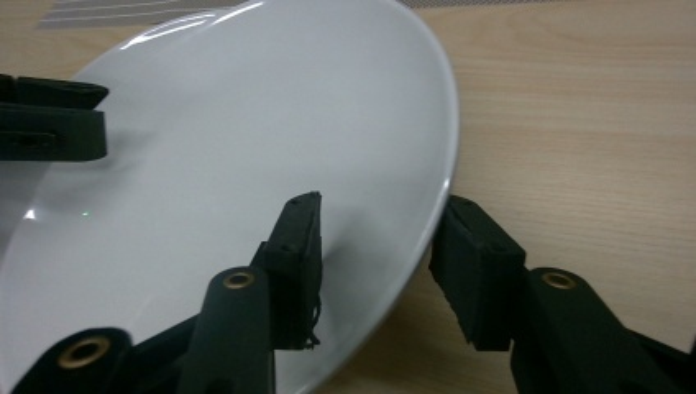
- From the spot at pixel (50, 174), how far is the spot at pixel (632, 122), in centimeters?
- It comes to 26.3cm.
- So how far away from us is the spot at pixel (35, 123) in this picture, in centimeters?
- About 14.9cm from the camera.
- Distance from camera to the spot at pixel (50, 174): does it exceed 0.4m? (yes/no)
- no
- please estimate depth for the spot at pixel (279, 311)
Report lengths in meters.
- The spot at pixel (279, 311) sits about 0.072m away.
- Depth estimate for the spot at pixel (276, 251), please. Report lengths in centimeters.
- Approximately 6.9cm.
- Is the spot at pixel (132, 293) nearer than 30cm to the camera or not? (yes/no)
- yes
